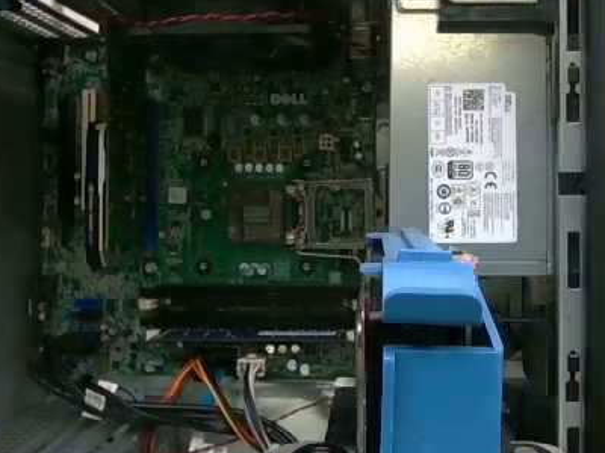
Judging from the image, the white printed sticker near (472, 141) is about 3.0 inches long.
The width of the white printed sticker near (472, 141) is 1.6 inches.
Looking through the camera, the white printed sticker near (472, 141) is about 11.5 inches away.
